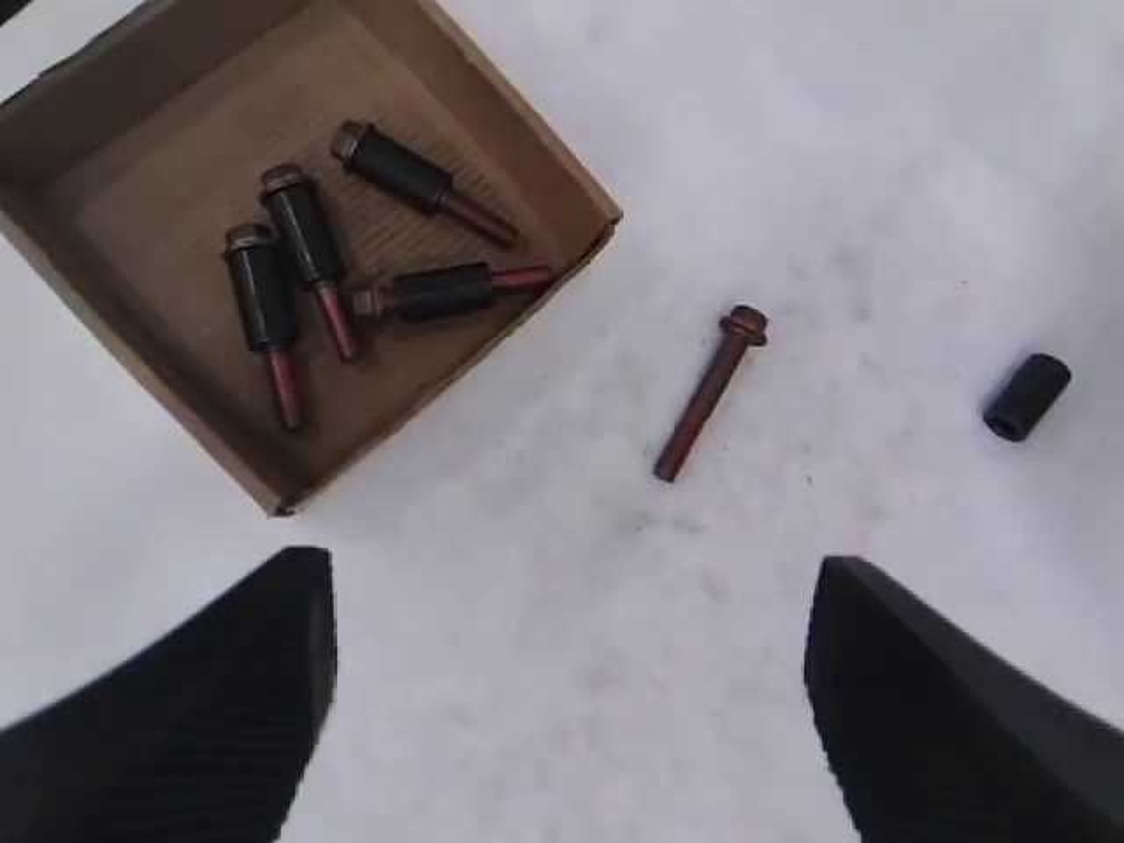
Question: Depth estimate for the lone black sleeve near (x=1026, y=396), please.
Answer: 345 mm

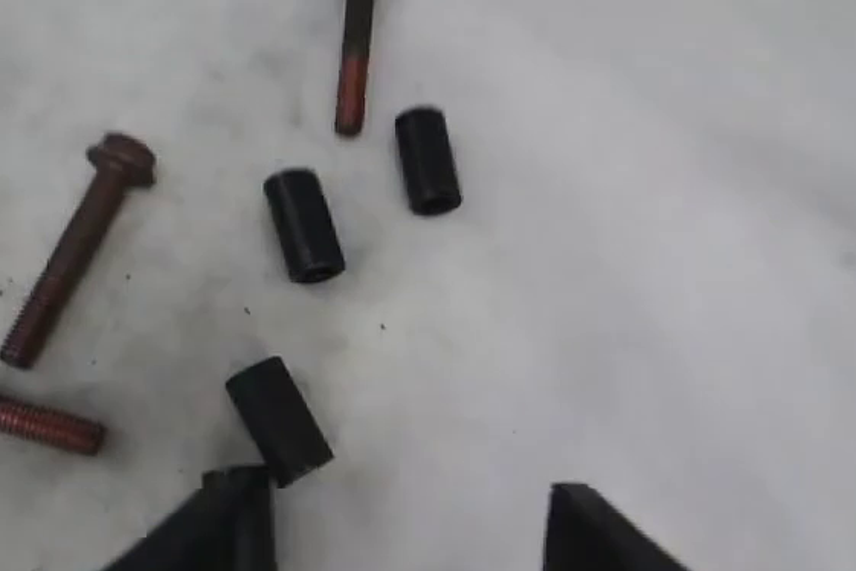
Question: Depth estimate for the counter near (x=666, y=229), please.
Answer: 282 mm

